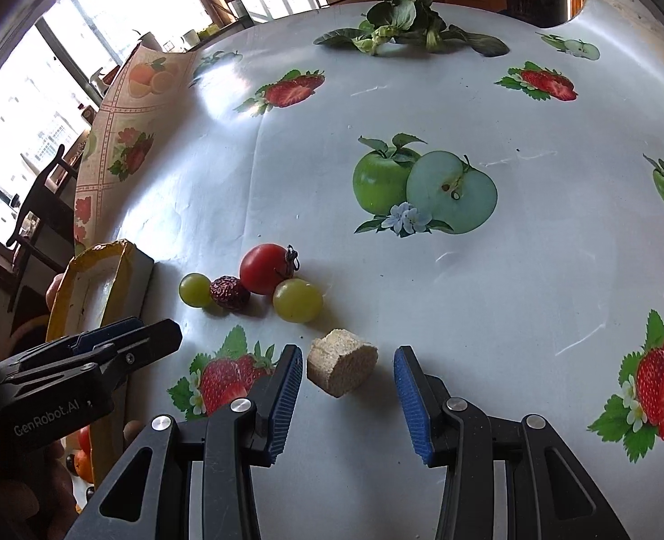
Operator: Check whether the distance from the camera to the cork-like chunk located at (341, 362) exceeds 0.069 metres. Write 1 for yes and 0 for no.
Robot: 1
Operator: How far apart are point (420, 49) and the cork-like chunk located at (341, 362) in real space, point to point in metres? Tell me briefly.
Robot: About 0.304 metres apart.
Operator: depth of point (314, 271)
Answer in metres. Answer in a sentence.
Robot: I'd estimate 0.161 metres.
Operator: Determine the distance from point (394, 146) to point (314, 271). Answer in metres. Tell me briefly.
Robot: About 0.100 metres, straight-line.
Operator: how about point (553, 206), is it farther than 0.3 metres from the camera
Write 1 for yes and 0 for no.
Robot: 0
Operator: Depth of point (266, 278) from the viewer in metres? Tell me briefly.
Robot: Close to 0.148 metres.
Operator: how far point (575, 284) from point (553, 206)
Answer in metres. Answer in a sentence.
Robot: I get 0.051 metres.
